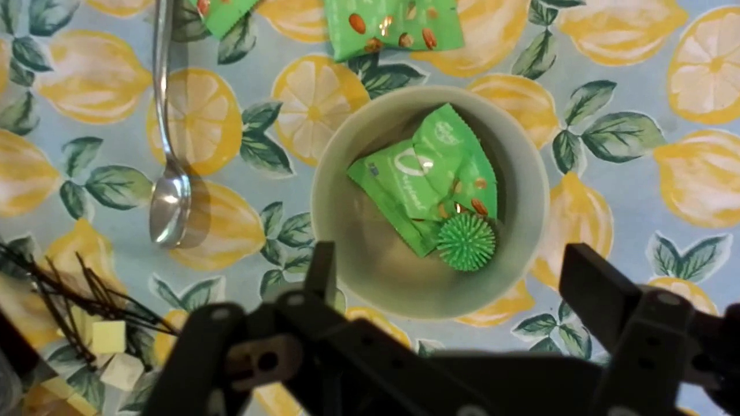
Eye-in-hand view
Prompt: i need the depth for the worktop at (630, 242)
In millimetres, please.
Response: 321 mm

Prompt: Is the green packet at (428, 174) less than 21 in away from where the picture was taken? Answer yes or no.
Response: yes

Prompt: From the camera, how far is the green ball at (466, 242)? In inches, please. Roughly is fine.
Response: 11 in

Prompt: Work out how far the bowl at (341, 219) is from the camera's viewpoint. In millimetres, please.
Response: 294 mm

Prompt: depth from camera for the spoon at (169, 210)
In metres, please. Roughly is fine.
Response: 0.31 m

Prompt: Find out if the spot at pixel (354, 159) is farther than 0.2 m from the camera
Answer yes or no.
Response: yes

